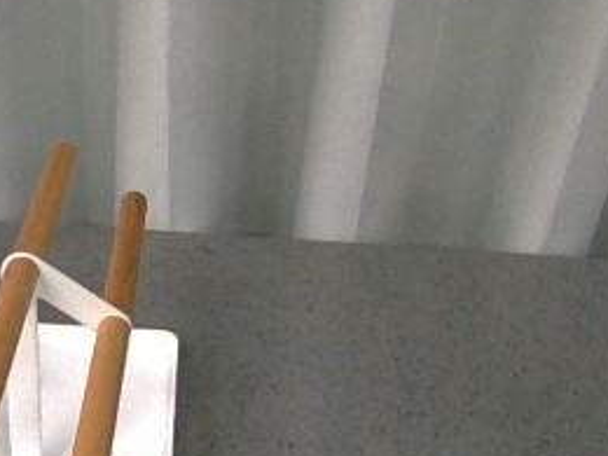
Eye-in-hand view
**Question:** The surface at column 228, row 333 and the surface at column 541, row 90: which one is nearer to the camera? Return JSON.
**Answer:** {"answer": "surface at column 228, row 333"}

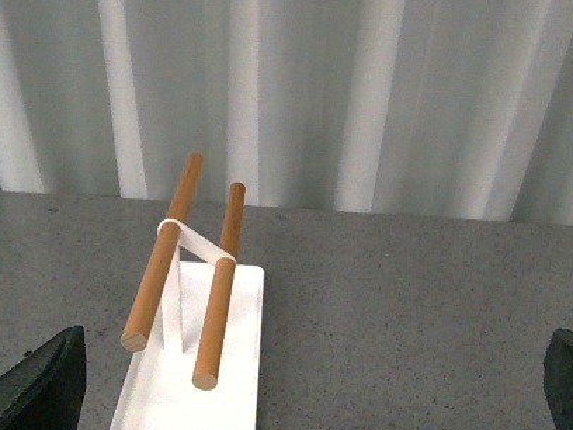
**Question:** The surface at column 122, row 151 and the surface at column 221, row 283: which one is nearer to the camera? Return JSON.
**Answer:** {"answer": "surface at column 221, row 283"}

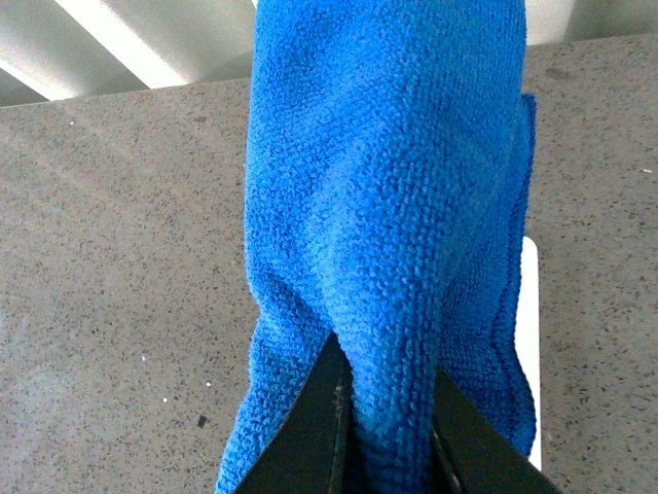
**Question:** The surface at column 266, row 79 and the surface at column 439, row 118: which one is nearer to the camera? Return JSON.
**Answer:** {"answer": "surface at column 439, row 118"}

